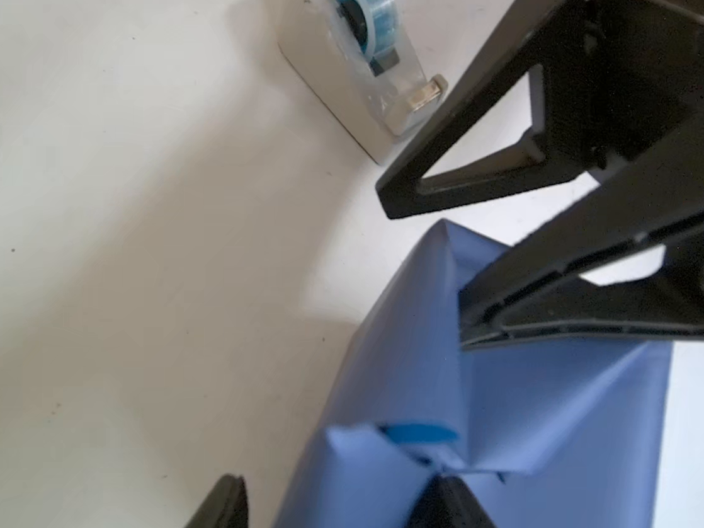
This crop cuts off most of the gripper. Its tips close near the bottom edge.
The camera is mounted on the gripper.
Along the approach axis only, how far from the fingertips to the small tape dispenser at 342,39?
20.9 cm

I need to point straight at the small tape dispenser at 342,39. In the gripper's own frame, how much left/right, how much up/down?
right by 0.2 cm, up by 8.5 cm

